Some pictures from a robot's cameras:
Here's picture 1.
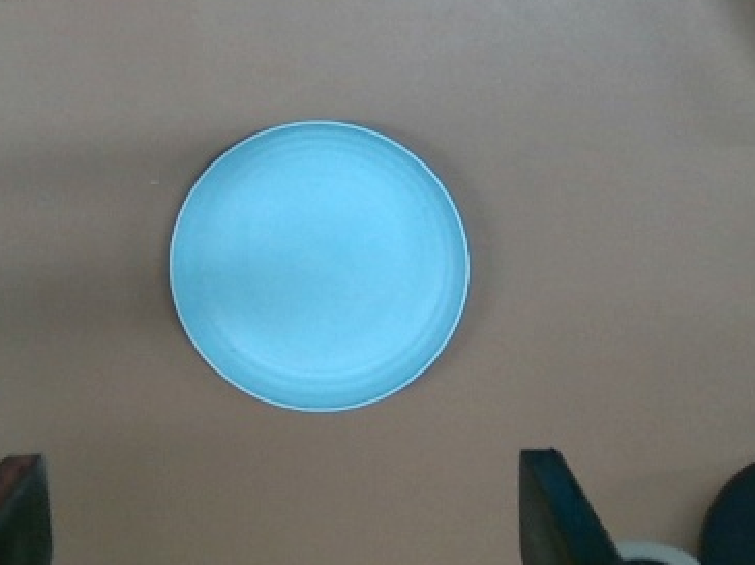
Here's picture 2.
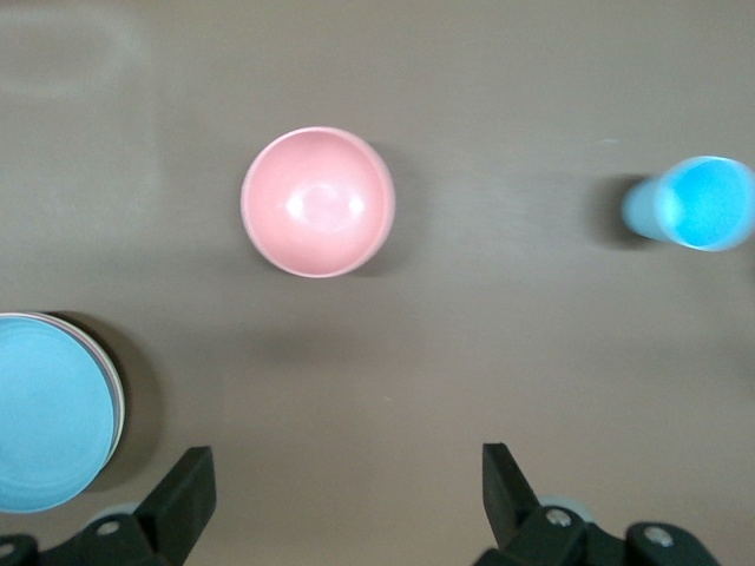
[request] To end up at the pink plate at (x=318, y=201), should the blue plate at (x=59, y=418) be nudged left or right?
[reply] right
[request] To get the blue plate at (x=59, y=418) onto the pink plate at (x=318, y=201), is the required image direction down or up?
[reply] up
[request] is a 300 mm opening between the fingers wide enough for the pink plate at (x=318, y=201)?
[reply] yes
